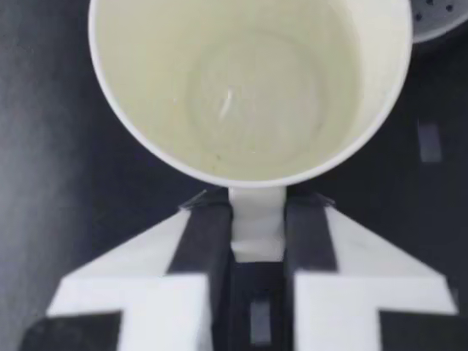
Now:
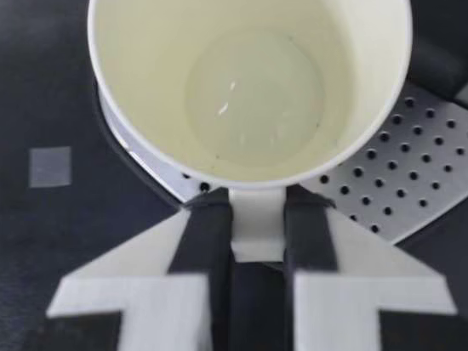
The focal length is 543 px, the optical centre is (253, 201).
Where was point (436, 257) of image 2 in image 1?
out of view
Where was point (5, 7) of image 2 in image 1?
out of view
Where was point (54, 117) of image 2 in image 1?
out of view
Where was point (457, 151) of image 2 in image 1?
out of view
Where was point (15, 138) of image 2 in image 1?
out of view
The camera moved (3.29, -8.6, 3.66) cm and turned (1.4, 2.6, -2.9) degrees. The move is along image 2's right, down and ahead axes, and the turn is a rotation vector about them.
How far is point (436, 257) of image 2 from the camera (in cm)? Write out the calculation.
Match in image 1: out of view, so can't triangulate
Depth ≈ 24.5 cm
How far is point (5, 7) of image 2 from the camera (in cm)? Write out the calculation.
Match in image 1: out of view, so can't triangulate
Depth ≈ 26.5 cm
